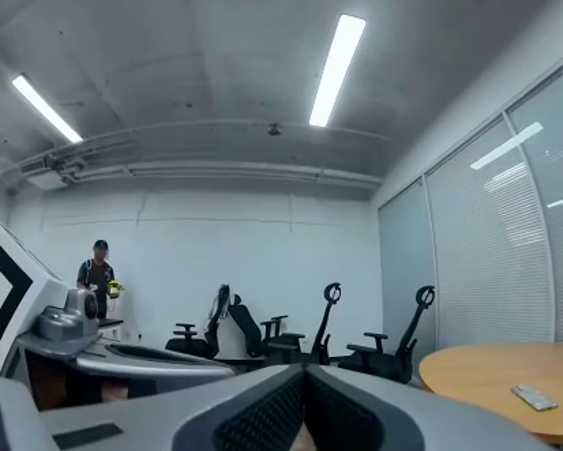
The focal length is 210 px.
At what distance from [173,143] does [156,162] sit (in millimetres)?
427

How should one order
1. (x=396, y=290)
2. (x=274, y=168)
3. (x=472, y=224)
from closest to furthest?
(x=472, y=224)
(x=396, y=290)
(x=274, y=168)

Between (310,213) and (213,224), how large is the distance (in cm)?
136.7

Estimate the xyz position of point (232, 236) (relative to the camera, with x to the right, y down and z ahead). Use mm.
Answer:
(-672, 139, 2811)

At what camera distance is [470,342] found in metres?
1.035

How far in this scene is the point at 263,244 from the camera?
2791mm

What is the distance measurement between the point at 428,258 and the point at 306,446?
6.555ft

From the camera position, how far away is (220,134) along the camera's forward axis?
110.74 inches

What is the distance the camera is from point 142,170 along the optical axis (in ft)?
9.053

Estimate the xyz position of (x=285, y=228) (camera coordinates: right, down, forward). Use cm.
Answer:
(5.5, 3.5, 287.0)

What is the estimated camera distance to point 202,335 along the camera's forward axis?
2375 mm

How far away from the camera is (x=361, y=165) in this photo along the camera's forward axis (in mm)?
3156

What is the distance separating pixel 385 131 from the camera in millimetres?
2602

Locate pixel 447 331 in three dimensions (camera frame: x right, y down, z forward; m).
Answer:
(1.477, 0.899, 1.303)

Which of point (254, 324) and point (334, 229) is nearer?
point (254, 324)

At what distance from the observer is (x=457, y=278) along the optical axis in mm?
1347

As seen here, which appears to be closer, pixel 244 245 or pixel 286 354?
pixel 286 354

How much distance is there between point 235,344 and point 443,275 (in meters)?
2.576

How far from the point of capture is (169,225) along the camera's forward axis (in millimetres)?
2834

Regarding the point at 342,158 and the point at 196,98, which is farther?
the point at 342,158

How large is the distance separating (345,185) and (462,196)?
65.94 inches

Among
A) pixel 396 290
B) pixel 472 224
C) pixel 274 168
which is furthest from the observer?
pixel 274 168

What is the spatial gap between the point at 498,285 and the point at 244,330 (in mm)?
2441
